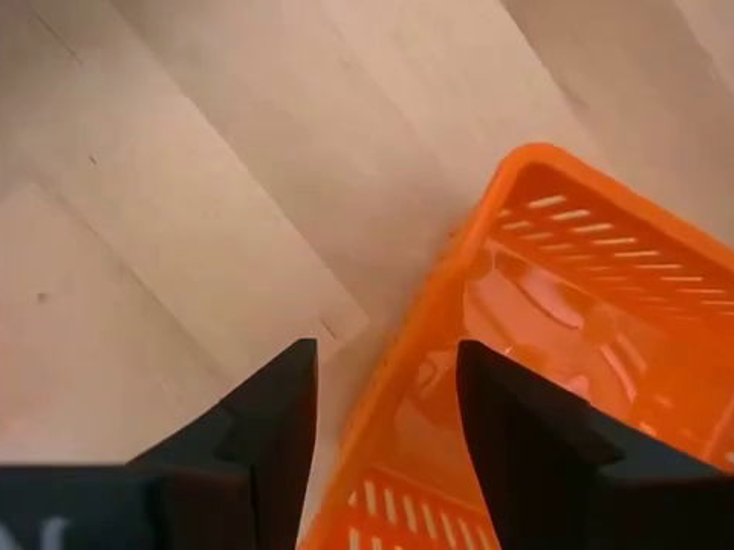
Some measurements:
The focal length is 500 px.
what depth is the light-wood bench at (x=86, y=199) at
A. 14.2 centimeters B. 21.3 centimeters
A. 14.2 centimeters
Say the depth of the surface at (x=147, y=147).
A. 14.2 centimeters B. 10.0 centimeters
A. 14.2 centimeters
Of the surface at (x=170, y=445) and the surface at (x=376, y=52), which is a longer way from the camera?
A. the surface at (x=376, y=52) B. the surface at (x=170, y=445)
A. the surface at (x=376, y=52)
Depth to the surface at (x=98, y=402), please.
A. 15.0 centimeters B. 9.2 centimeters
A. 15.0 centimeters
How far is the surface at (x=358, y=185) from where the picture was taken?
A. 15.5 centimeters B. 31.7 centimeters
A. 15.5 centimeters
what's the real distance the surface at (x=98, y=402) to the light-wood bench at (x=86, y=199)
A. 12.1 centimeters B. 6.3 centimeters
B. 6.3 centimeters
